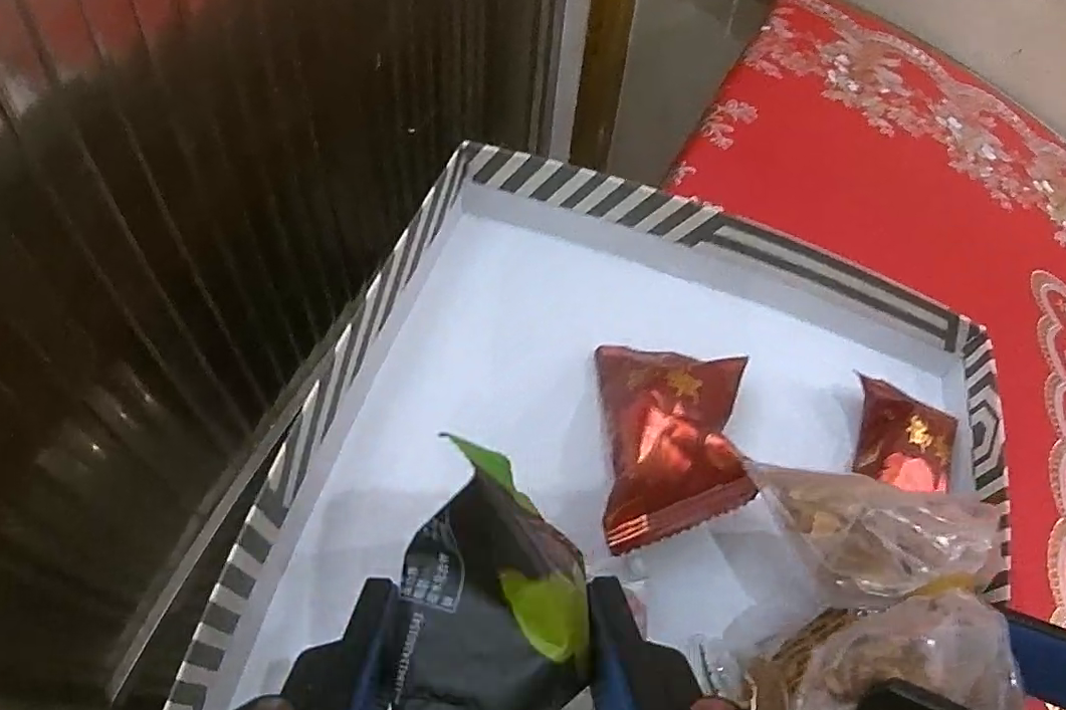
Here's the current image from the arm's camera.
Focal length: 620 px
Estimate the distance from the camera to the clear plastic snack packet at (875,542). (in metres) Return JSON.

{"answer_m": 0.11}

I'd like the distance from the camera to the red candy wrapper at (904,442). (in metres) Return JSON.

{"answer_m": 0.17}

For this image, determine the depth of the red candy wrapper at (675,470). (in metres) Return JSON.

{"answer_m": 0.16}

